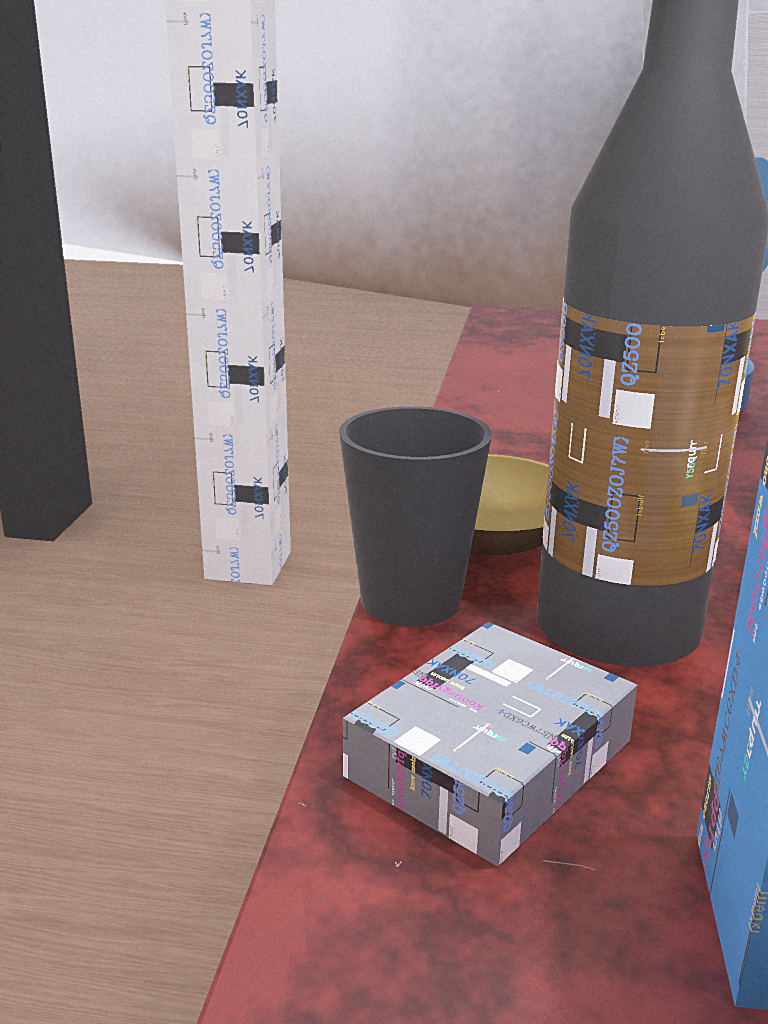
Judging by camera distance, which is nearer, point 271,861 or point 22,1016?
point 271,861

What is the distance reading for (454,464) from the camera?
43.6 centimetres

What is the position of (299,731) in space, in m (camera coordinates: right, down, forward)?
(-0.134, 0.347, 1.634)

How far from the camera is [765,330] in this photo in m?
0.97

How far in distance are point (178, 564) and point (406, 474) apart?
1768 millimetres

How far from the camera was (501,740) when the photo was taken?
35.5 cm

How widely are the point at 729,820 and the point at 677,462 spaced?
0.15m

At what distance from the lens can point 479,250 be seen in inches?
161.84

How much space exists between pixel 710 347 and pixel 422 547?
146 millimetres

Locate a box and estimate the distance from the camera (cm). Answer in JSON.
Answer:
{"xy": [488, 738], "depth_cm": 35.6}

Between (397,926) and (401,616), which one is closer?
(397,926)

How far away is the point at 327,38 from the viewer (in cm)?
414.5

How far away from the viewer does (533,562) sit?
1.758 ft

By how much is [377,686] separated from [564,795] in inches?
3.88

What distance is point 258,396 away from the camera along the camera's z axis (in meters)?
1.90

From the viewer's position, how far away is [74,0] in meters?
4.77

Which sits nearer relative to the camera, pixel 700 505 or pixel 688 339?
pixel 688 339

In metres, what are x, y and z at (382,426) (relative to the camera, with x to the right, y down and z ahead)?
(-0.001, -0.040, 0.488)
